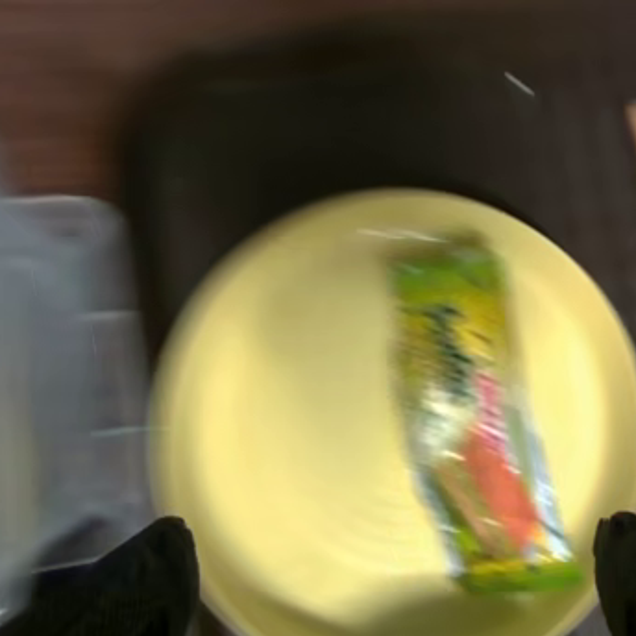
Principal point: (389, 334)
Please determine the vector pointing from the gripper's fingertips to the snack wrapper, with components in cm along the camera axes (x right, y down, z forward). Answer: (3.3, 1.0, 13.8)
